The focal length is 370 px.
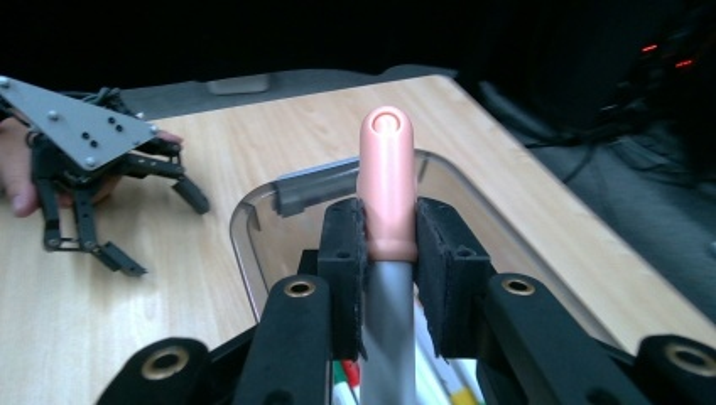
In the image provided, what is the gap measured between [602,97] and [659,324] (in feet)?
4.463

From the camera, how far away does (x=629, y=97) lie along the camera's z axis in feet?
5.084

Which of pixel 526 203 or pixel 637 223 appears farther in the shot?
pixel 637 223

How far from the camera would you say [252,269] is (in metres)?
0.196

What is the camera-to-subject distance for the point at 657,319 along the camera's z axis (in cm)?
35.3

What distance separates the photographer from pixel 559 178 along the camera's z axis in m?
1.496

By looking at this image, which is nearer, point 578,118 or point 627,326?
point 627,326

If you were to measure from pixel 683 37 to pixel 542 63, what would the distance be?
57.0 centimetres

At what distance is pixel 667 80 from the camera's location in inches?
62.27

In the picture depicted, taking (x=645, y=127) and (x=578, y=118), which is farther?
(x=645, y=127)

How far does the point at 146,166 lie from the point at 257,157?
130 mm

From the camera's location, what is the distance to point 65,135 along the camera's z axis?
9.55 inches

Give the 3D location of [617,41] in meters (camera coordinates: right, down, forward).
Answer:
(0.921, -0.572, 1.290)

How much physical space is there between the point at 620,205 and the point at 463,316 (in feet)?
5.545

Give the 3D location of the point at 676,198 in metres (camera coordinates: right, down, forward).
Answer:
(1.302, -0.018, 1.487)

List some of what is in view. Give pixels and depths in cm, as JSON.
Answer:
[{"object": "pink-capped marker", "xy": [387, 181], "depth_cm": 10.4}, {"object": "box", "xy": [254, 242], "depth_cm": 21.6}]

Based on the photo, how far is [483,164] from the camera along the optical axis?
1.548 feet

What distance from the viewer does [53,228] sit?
275mm
